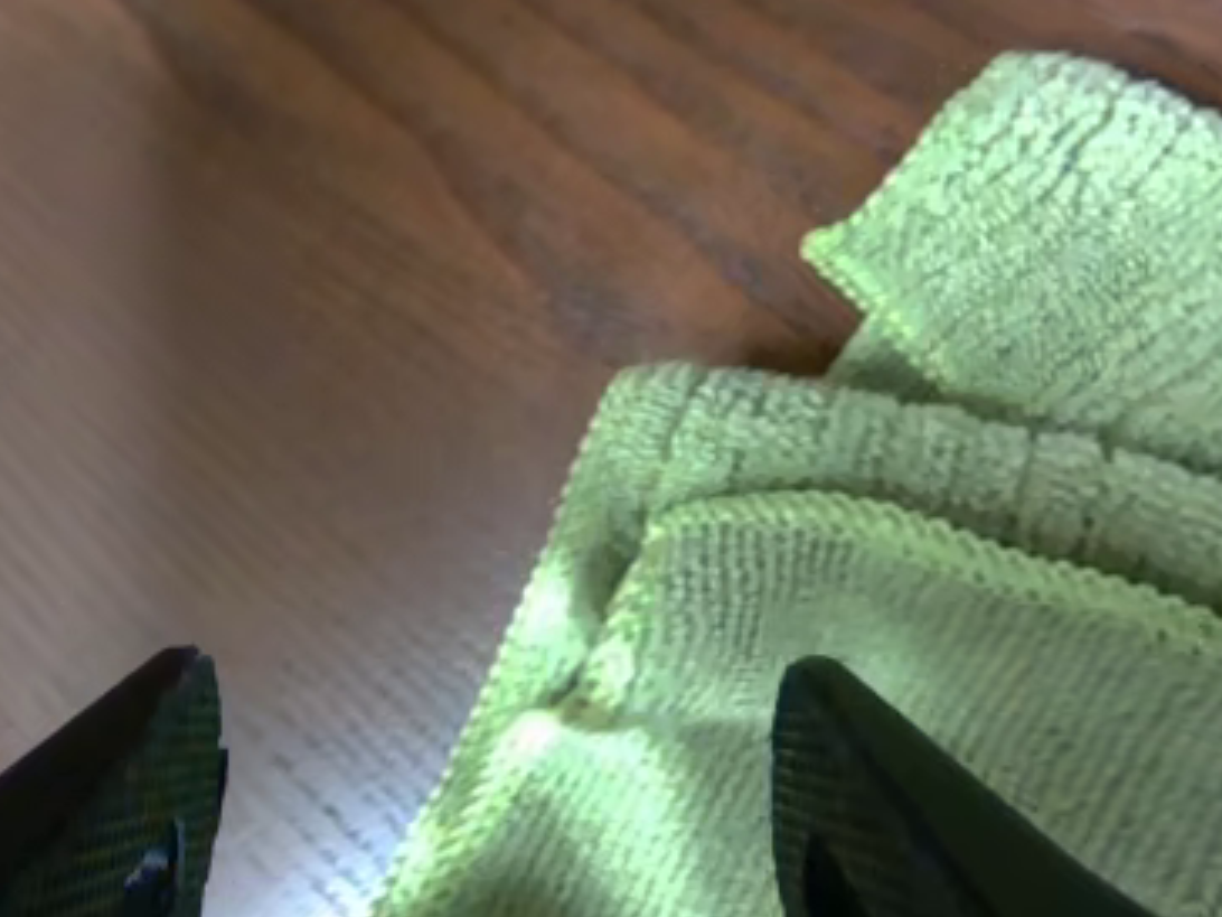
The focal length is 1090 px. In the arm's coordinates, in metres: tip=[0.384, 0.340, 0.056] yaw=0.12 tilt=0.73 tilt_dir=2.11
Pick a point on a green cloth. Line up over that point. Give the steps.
Green cloth: at (1153, 508)
Spot straight below the gripper: (593, 703)
Gap right in the image ≈ 0.061 m
Gap up in the image ≈ 0.022 m
Image right, in the arm's axes = (cos(yaw), sin(yaw)) = (cos(0.12), sin(0.12)) = (0.993, 0.120)
Image up, in the arm's axes = (-sin(yaw), cos(yaw)) = (-0.120, 0.993)
Move = gap right × image right + gap up × image up = 0.061 × (0.993, 0.120) + 0.022 × (-0.120, 0.993) = (0.058, 0.029) m
Target = tip + move = (0.384, 0.340) + (0.058, 0.029) = (0.442, 0.369) m
Length of the move = √(0.058² + 0.029²) = 0.065 m
Lined up already (within 0.02 m)? 0.065 ≥ 0.02, so no
